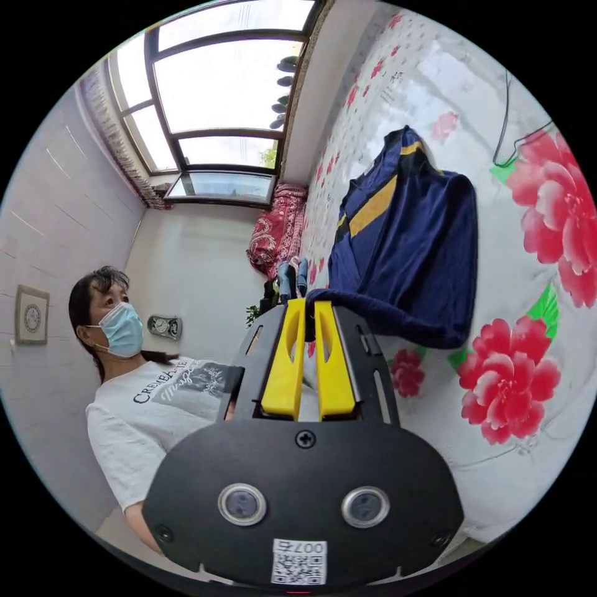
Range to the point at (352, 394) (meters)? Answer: 0.06 m
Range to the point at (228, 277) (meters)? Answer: 2.06 m
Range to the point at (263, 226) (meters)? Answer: 1.77 m
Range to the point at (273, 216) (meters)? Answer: 1.75 m
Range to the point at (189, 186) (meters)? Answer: 1.74 m
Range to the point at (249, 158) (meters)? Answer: 1.64 m
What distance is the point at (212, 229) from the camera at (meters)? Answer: 2.07 m
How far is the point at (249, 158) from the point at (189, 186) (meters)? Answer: 0.89 m
